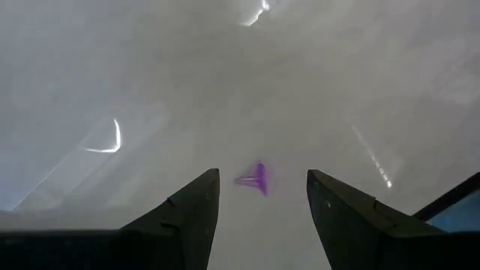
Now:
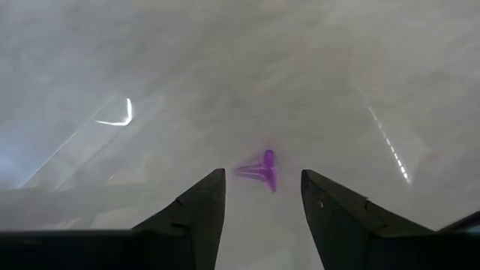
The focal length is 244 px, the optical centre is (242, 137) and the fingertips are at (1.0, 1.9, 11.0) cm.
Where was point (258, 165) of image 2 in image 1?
[250, 177]
